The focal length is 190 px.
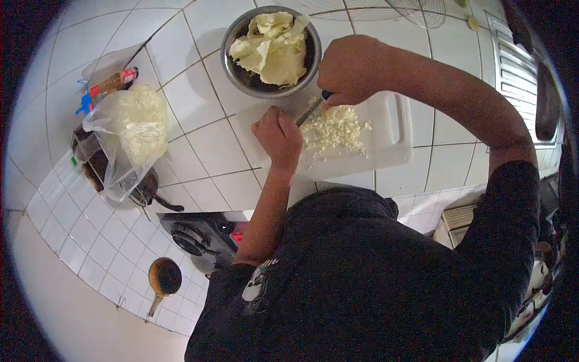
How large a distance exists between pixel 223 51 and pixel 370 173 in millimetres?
416

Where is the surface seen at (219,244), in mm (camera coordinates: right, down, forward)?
(-370, 315, 904)

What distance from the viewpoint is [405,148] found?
35.7 cm

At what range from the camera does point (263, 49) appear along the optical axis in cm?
22.5

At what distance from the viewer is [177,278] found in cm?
102.5

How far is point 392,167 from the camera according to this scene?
1.321 feet

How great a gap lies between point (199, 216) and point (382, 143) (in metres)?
0.88

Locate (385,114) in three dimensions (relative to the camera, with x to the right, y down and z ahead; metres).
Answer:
(0.197, -0.145, 0.323)

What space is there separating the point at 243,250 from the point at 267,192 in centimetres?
13.8

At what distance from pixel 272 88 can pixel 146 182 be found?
23.69 inches

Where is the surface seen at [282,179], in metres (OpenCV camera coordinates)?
(-0.014, -0.011, 0.372)

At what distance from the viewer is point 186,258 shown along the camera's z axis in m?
1.21

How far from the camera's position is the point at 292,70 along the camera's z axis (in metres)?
0.26

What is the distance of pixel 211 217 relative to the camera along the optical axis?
0.90 metres

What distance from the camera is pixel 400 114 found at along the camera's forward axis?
1.031 feet

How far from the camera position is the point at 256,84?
27.1cm
